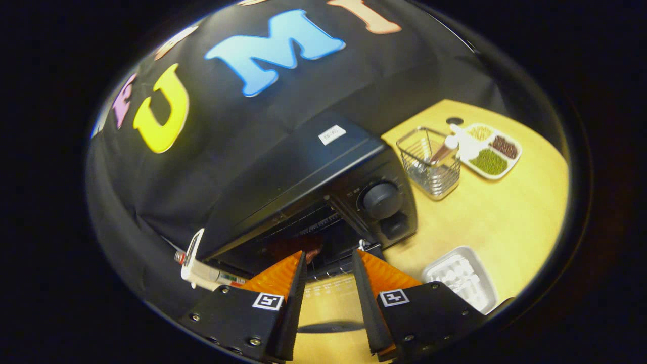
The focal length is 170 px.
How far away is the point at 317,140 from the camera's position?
19.5cm

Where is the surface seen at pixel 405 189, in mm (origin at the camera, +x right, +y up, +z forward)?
(79, -4, 144)

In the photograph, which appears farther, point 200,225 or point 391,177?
point 200,225

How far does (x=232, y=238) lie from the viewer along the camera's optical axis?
6.05 inches

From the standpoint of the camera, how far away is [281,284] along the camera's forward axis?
0.08 meters

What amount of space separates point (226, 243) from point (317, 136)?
19.4 cm

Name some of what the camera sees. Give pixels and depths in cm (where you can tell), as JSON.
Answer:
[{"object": "table", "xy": [505, 213]}, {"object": "electric oven", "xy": [303, 172], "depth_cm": 15.4}, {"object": "divided tray", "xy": [487, 151]}, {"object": "wire basket", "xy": [426, 164]}, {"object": "white tray", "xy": [460, 275]}, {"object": "bottle", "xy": [202, 270], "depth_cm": 23.6}]

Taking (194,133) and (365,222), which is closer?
(365,222)

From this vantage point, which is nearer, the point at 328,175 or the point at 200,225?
the point at 328,175

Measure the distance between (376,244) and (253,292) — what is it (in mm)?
180

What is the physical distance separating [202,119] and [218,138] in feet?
0.31

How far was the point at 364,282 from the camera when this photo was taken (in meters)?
0.08

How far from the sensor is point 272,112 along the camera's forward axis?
14.85 inches

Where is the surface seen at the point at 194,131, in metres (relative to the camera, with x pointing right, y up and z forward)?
(-0.402, 0.190, 0.350)

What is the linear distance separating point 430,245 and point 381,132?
0.38 metres

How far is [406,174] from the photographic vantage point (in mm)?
134

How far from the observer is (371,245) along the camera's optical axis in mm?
204

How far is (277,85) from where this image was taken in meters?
0.34
